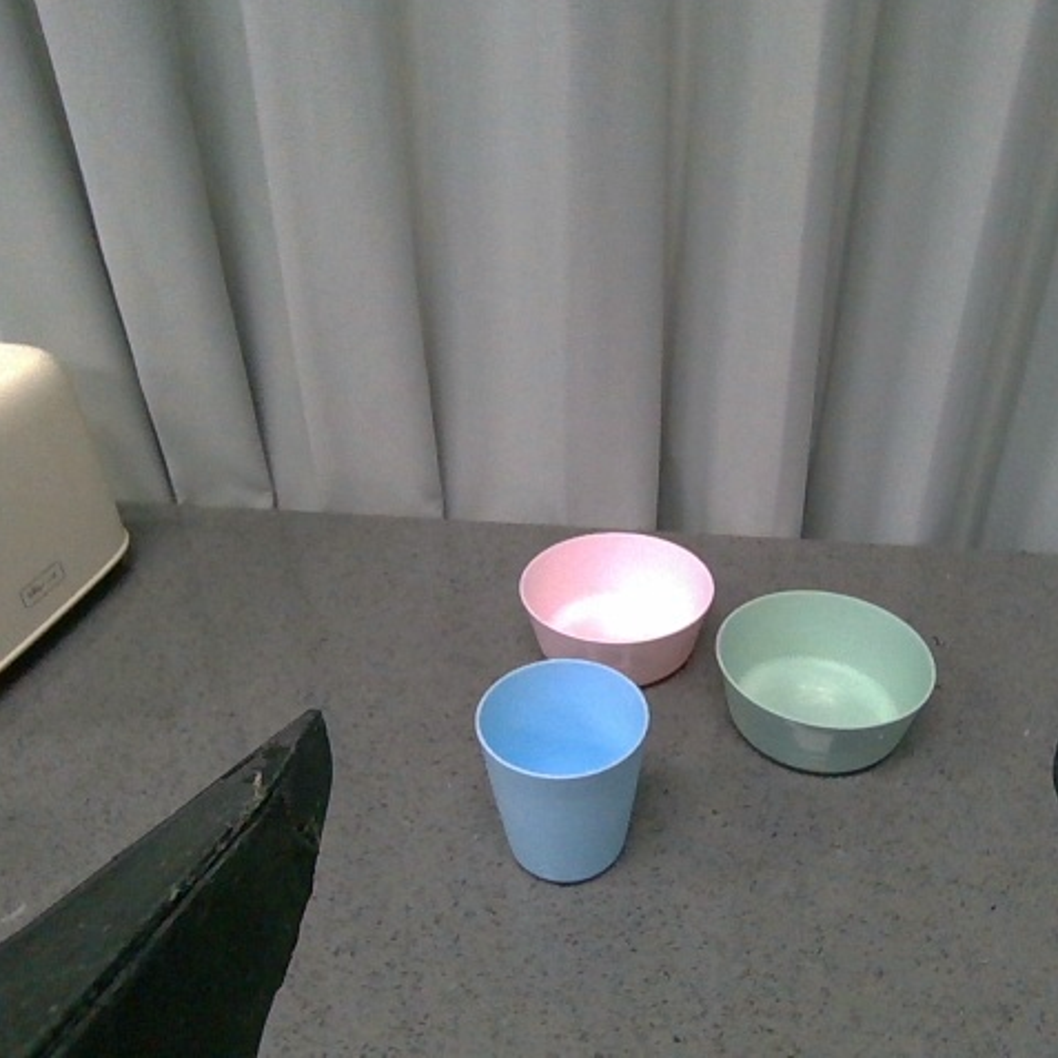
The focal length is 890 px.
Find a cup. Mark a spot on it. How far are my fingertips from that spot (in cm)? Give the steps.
Where the fingertips would meet: at (671, 734), depth ~ 10.0 cm
Cup: at (560, 724), depth ~ 43.7 cm
Forward = object depth - fingertip depth = 43.7 - 10.0 = 33.7 cm
Right of the fingertips ~ -2.9 cm
Down from the fingertips ~ 7.0 cm
Distance = sqrt(forward**2 + right**2 + down**2) = sqrt(33.7**2 + (-2.9)**2 + 7.0**2) = 34.5 cm
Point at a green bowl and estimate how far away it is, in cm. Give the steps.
Pixel: (830, 679)
Edges: (724, 682), (934, 682)
Span in pixels = 934 - 724 = 210 px
Real span ~ 11.7 cm
Distance from the camera = focal length * real span / span in pixels = 890 * 11.7 / 210 = 49.6 cm
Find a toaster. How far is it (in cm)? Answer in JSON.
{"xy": [7, 526], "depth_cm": 52.7}
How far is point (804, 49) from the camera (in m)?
0.52
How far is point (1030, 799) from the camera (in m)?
0.46
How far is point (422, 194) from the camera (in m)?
0.58
